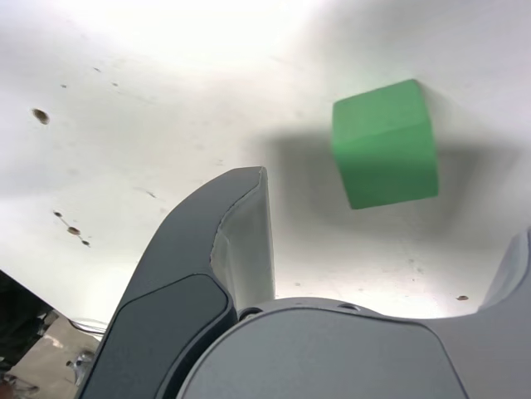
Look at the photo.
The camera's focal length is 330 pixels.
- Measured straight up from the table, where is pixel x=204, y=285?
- 0.122 meters
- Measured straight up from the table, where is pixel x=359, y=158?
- 0.041 meters
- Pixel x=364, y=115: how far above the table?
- 0.022 meters
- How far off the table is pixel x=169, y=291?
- 0.124 meters
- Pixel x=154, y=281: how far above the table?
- 0.122 meters
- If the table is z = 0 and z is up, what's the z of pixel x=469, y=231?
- 0.000 meters
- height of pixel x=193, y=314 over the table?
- 0.129 meters
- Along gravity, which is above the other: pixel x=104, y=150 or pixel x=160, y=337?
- pixel x=160, y=337
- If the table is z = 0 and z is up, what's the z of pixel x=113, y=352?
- 0.139 meters
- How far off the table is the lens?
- 0.159 meters
